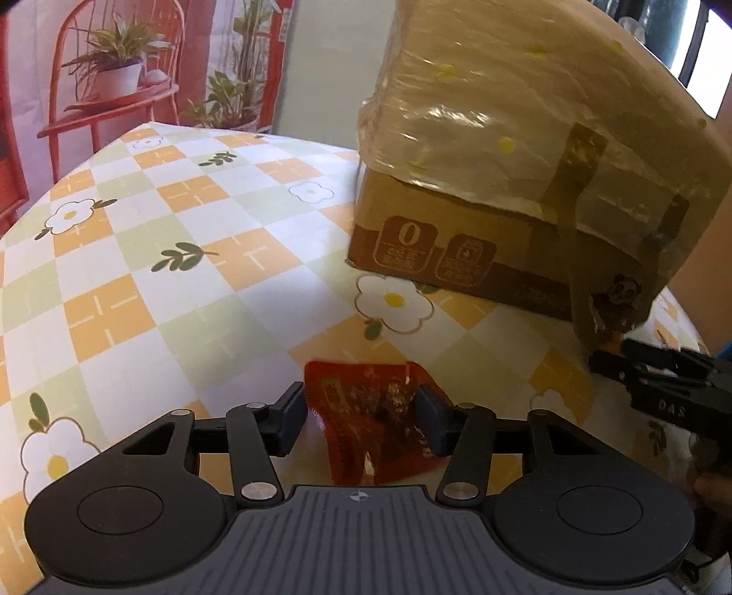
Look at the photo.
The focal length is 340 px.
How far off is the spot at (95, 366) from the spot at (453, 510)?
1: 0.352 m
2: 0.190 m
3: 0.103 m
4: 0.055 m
2
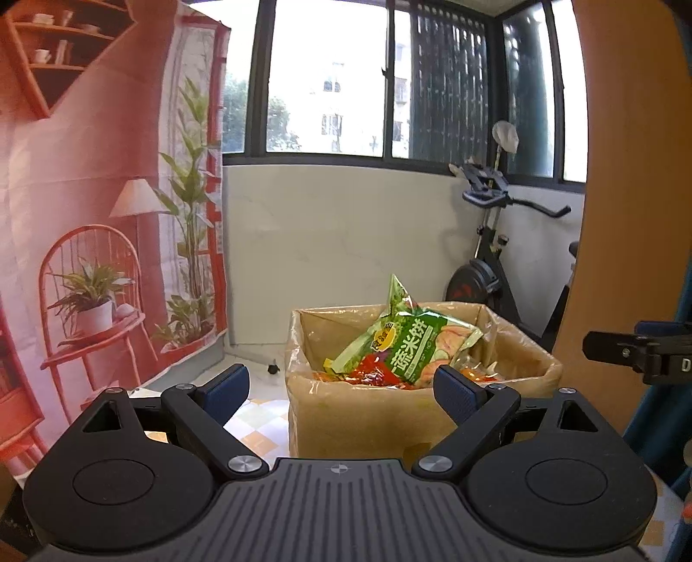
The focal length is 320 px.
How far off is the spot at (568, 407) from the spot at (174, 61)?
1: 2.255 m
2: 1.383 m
2
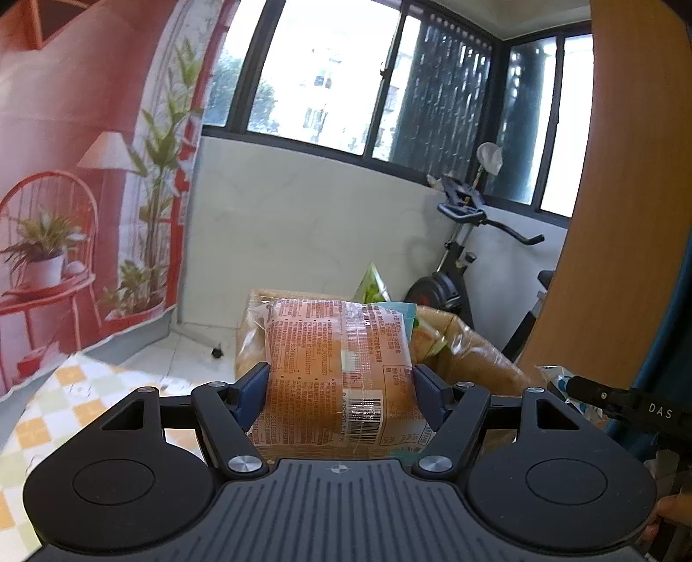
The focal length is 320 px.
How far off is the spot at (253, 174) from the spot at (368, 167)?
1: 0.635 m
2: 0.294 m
1
